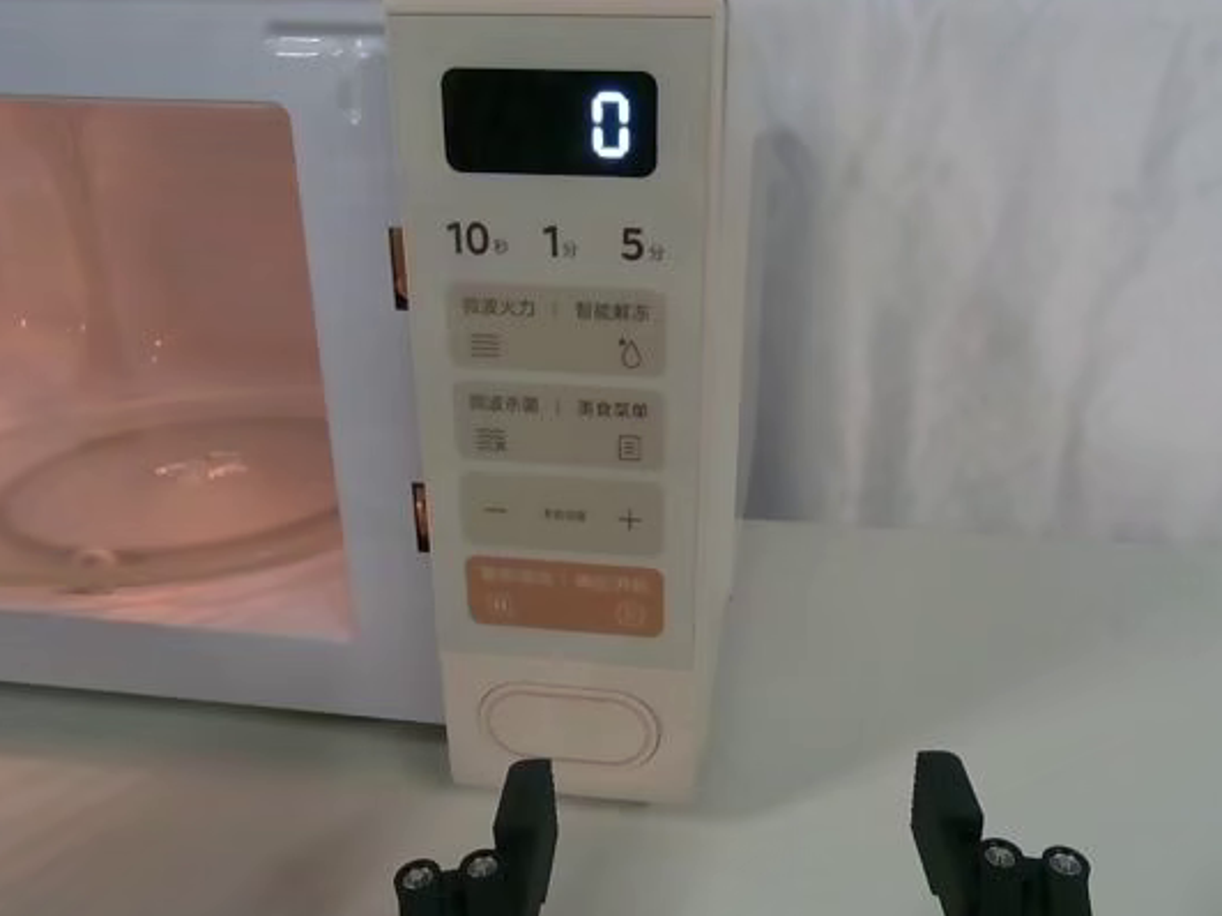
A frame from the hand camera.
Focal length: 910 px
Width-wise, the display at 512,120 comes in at 2.3 cm.
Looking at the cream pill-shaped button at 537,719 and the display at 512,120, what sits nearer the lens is the display.
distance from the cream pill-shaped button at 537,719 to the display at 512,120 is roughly 17.6 cm
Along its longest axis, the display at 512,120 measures 5.2 cm.
